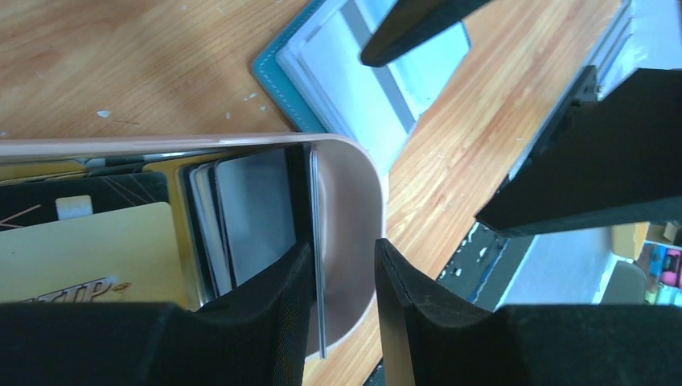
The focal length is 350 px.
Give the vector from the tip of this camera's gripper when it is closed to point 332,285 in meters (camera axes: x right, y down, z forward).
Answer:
(-0.007, 0.031, 0.042)

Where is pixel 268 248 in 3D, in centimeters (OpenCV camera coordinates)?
(-3.4, 2.2, 15.2)

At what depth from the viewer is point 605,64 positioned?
1.713 feet

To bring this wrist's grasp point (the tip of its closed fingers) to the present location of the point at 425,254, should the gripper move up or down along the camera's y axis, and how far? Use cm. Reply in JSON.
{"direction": "down", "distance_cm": 2.8}

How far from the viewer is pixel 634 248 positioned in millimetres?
702

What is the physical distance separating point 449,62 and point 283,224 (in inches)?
6.72

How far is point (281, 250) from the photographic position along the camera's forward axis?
156mm

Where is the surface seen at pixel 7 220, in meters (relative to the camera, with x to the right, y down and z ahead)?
(-0.095, 0.007, 0.096)

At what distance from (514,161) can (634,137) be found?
27.8 cm

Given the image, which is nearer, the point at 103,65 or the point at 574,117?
the point at 103,65

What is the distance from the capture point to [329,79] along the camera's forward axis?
0.174 metres

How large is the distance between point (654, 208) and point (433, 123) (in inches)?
7.11

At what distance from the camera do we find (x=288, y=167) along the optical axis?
0.152 metres

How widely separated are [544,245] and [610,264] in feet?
1.558

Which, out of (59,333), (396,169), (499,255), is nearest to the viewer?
(59,333)

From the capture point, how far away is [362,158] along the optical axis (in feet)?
0.509

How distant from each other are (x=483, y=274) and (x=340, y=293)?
0.223 meters

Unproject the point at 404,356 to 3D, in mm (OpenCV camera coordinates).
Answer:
(11, 32, 69)

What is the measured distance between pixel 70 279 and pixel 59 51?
0.252 feet

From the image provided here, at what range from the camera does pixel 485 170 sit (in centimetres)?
32.4

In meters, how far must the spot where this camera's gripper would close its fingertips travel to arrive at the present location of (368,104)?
0.086

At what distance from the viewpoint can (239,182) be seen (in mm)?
138

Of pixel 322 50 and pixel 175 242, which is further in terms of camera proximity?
pixel 322 50

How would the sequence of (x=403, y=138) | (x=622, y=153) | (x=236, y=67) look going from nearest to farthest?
(x=622, y=153)
(x=236, y=67)
(x=403, y=138)

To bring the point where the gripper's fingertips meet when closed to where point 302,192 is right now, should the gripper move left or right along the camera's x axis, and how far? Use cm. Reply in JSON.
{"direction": "left", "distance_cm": 1.9}

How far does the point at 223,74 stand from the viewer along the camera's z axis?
0.153 m

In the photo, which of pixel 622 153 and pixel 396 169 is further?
pixel 396 169
